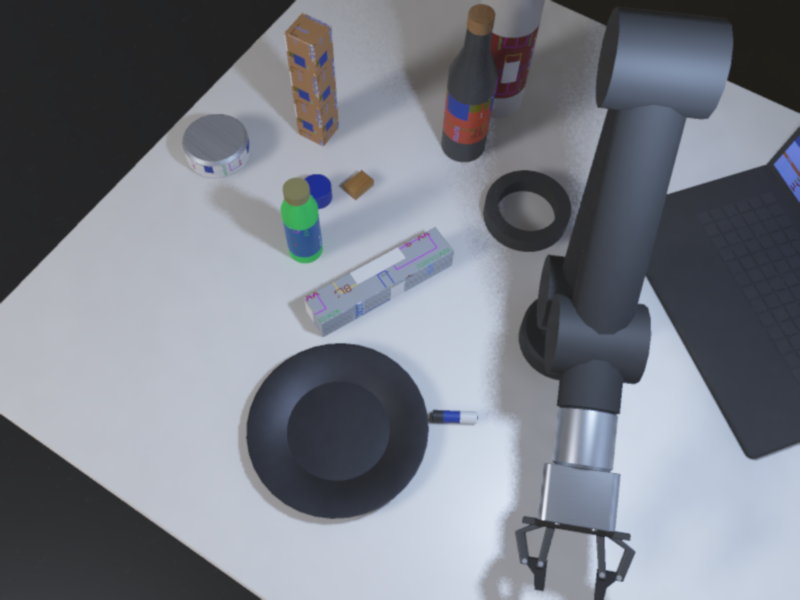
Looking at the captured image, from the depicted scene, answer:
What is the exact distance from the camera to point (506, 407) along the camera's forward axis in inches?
36.40

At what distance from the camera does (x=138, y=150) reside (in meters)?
2.213

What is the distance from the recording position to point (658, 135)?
651 mm

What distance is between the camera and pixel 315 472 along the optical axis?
88.2cm

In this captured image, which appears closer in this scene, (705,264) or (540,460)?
(540,460)

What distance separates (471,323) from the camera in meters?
0.972

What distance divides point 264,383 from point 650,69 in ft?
1.745

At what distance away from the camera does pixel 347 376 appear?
931mm

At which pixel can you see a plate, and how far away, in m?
(337, 430), 0.904 m

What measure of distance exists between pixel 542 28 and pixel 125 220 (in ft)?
2.160

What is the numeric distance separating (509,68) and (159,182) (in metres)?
0.478

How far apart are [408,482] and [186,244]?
41.2 centimetres

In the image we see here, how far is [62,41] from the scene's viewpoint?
7.831 ft

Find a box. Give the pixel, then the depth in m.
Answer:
[379,281], 0.953 m

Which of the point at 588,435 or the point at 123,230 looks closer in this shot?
the point at 588,435

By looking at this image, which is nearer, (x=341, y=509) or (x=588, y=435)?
(x=588, y=435)

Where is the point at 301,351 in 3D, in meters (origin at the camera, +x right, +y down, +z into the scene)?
(-0.114, 0.060, 0.934)

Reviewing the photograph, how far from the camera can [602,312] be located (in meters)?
0.742

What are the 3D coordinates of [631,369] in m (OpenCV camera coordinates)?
(0.219, 0.066, 0.760)
